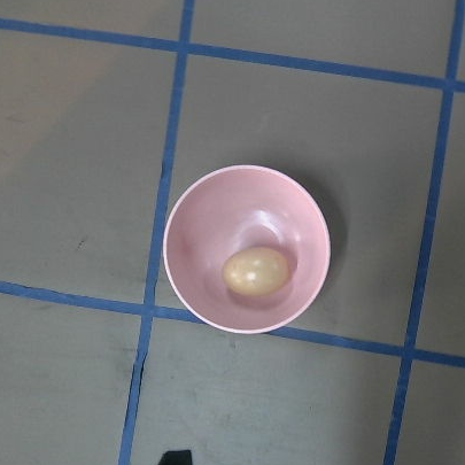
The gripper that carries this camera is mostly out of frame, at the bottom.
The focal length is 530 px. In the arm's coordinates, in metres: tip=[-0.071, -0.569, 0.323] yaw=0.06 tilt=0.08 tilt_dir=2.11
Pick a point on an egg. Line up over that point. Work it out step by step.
Egg: at (256, 271)
Spot straight below the gripper: (337, 322)
Error right in the picture ~ -0.069 m
Error up in the picture ~ 0.048 m
Picture right, in the arm's axes = (cos(yaw), sin(yaw)) = (cos(0.06), sin(0.06)) = (0.998, 0.060)
Picture up, in the arm's axes = (-sin(yaw), cos(yaw)) = (-0.060, 0.998)
Move = error right * picture right + error up * picture up = -0.069 * (0.998, 0.060) + 0.048 * (-0.060, 0.998) = (-0.072, 0.044) m
Target = tip + move = (-0.071, -0.569) + (-0.072, 0.044) = (-0.143, -0.525) m
Distance to move = sqrt((-0.072)**2 + 0.044**2) = 0.084 m
Lined up before the move (within 0.02 m)? 0.084 >= 0.02, so no
